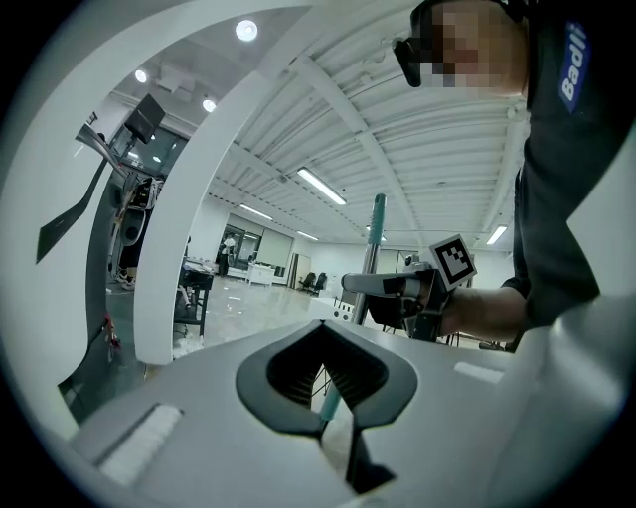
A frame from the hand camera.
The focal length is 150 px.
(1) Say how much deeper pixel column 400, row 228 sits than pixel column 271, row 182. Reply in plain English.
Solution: 76 cm behind.
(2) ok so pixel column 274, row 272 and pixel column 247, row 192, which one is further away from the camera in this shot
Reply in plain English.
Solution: My answer is pixel column 274, row 272.
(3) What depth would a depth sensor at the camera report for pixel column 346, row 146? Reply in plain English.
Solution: Roughly 187 cm from the viewpoint.
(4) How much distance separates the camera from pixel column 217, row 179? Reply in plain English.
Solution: Roughly 340 cm.
